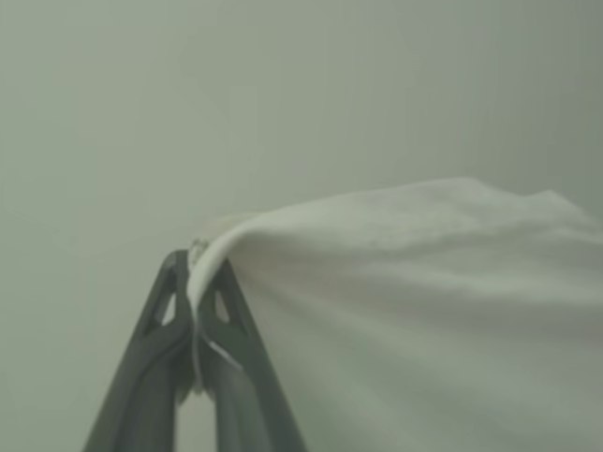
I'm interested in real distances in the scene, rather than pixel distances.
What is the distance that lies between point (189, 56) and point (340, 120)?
5.71 inches

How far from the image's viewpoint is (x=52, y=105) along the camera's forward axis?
1.167 ft

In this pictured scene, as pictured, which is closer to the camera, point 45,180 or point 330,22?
point 45,180

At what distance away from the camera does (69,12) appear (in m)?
0.359

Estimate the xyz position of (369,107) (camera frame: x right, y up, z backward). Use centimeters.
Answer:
(6.0, 10.8, -43.1)

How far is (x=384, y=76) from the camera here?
431 millimetres

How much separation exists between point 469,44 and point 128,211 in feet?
1.125

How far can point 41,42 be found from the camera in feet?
1.159

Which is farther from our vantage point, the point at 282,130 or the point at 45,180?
the point at 282,130

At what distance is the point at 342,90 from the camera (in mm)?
424

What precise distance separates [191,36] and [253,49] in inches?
2.15

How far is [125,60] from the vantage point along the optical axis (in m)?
0.371

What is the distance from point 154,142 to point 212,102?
61 mm

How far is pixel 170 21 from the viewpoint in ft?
1.249

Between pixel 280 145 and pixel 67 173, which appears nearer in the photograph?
pixel 67 173

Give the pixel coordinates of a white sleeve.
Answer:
(462, 328)

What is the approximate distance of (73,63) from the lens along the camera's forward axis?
1.178 ft

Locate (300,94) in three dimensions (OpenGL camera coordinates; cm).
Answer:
(-0.1, 11.7, -41.5)
